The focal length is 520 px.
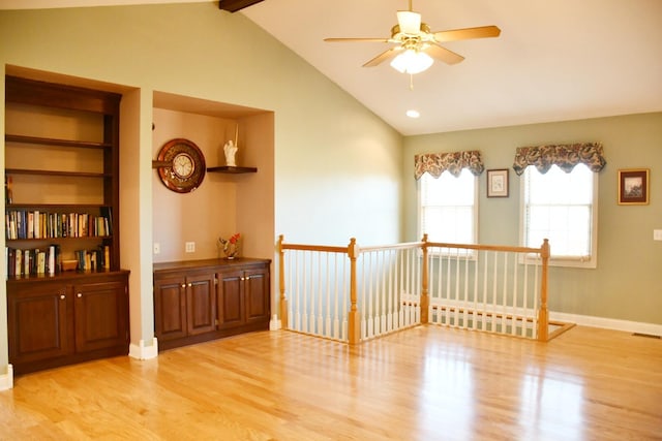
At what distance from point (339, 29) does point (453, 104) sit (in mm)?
1948

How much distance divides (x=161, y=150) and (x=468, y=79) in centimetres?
356

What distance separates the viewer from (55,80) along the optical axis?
446 centimetres

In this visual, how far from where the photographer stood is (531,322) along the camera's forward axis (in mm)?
6699

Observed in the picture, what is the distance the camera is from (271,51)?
19.4 feet

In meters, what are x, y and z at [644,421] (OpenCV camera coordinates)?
(2.06, 1.33, 3.39)

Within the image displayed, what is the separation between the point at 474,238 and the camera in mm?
7285

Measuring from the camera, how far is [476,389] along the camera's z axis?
13.1 ft

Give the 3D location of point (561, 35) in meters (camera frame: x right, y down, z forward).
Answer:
(2.16, -1.74, 4.84)

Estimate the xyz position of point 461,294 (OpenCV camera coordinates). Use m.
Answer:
(1.88, 1.07, 7.41)

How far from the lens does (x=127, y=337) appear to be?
4980 millimetres

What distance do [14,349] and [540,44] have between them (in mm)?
5468

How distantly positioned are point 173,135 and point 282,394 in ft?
10.7

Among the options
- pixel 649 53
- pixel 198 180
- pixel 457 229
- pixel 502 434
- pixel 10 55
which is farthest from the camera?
pixel 457 229

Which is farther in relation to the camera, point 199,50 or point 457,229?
point 457,229

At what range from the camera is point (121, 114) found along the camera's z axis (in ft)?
16.6

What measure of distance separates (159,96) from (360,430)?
3.69 m

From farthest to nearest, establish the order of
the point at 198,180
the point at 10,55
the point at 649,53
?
the point at 198,180 > the point at 649,53 > the point at 10,55

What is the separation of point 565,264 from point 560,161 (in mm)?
1298

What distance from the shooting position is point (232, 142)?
616 centimetres

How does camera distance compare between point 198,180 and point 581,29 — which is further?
point 198,180

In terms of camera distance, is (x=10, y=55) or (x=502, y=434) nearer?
(x=502, y=434)

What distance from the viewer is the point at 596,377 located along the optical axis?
4309 millimetres
